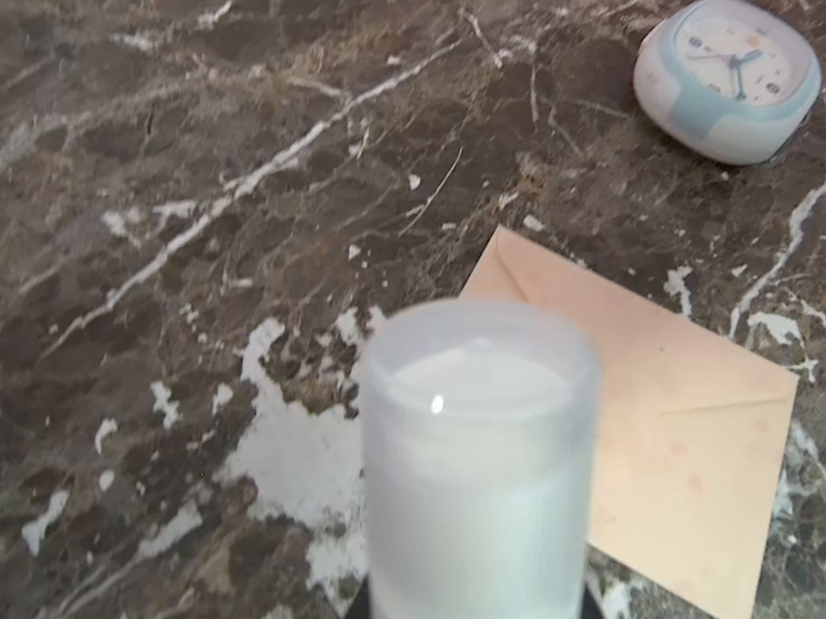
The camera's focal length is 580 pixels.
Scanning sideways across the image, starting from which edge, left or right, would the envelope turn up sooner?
Right.
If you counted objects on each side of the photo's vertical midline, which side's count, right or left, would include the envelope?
Right.
